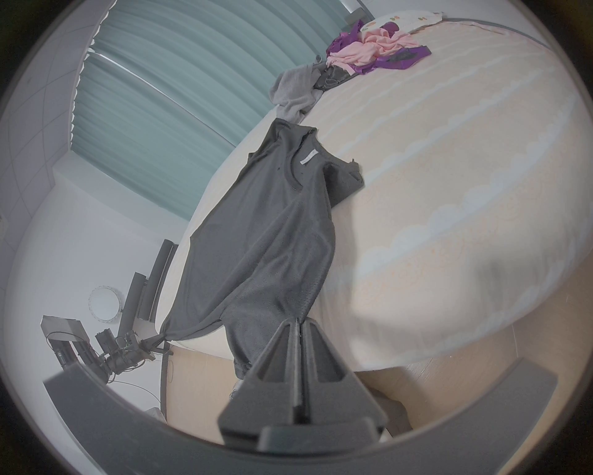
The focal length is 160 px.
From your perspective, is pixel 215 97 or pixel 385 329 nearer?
pixel 385 329

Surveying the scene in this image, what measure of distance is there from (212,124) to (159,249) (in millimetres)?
1872

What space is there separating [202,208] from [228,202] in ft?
1.639

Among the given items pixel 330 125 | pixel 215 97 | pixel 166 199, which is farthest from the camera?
pixel 166 199

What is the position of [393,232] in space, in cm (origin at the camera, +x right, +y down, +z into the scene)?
(7.0, -0.3, 10.6)

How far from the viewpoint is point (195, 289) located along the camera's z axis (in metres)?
0.333

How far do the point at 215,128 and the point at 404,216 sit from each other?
1923 millimetres

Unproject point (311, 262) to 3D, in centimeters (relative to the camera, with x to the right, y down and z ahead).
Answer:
(1.2, 2.0, 12.6)

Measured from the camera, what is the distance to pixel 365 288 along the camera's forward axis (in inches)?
4.07

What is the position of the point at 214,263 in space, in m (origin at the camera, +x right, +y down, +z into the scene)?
(-0.170, 0.054, 0.311)

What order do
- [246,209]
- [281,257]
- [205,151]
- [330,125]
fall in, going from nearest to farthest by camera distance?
[281,257] → [330,125] → [246,209] → [205,151]

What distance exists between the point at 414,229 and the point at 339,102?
327 mm

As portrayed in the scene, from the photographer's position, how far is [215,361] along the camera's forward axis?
84.5cm

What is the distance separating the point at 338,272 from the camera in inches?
4.77

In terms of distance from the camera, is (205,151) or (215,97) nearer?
(215,97)

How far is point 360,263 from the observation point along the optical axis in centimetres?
11.4

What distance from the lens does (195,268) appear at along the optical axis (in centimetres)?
40.6

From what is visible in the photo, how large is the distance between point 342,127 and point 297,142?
0.098 metres

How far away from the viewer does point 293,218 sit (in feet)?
0.504

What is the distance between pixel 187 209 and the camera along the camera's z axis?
2237 millimetres

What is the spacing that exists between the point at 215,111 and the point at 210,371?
87.48 inches

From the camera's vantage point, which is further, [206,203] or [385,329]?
[206,203]

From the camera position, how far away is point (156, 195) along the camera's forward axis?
1.913 m
